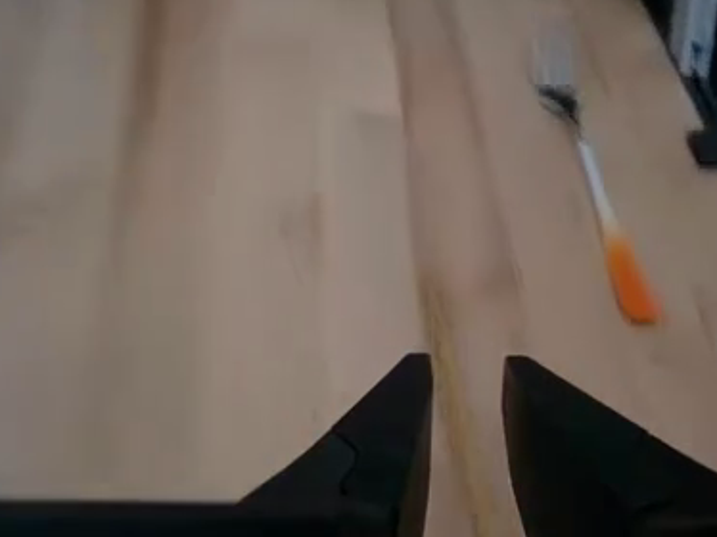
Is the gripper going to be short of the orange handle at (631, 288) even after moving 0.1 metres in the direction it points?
yes
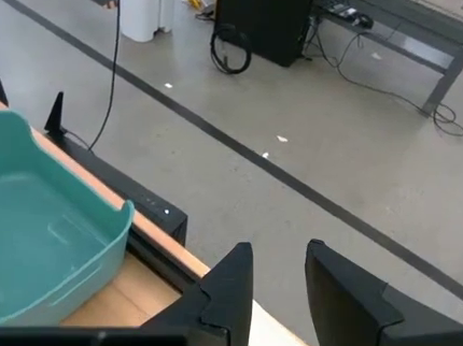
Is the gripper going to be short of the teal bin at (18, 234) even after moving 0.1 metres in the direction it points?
yes
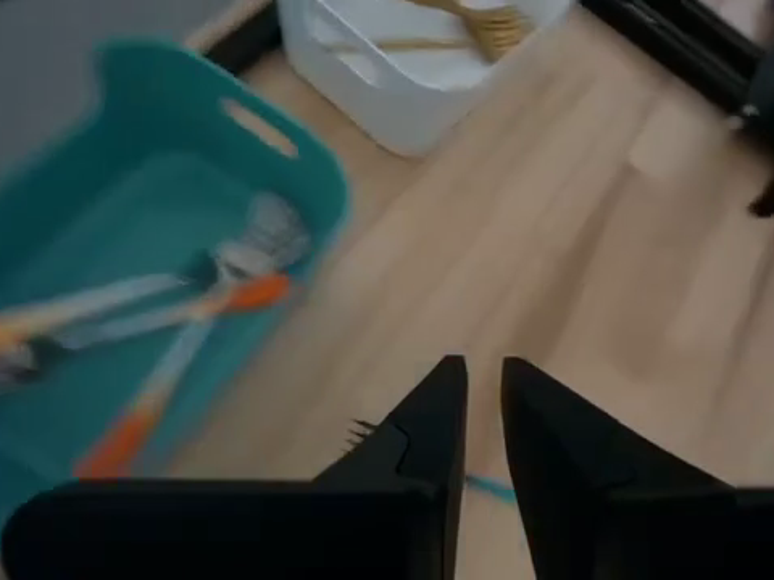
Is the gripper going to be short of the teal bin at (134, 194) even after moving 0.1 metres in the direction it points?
yes
